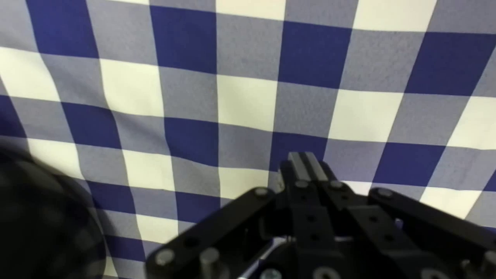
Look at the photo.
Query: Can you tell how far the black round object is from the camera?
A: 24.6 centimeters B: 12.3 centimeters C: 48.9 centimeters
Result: A
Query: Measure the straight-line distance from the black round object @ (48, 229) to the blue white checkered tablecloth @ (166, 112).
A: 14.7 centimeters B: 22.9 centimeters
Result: A
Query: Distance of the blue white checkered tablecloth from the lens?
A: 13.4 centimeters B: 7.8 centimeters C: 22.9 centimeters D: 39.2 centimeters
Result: C
